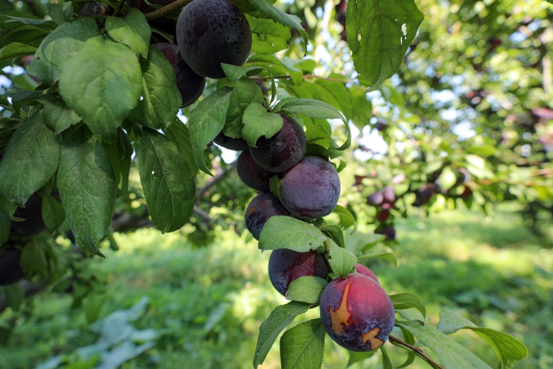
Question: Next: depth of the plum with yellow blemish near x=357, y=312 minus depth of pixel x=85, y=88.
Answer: The distance from the camera to the plum with yellow blemish near x=357, y=312 exceeds that to pixel x=85, y=88 by 4.3 cm.

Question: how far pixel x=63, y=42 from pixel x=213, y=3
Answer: The distance of pixel x=63, y=42 from pixel x=213, y=3 is about 9.2 cm.

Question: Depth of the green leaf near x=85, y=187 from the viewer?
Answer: Along the camera's viewing axis, the green leaf near x=85, y=187 is 24.7 cm out.

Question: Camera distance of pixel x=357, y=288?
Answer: In this image, the depth of pixel x=357, y=288 is roughly 26.2 cm.

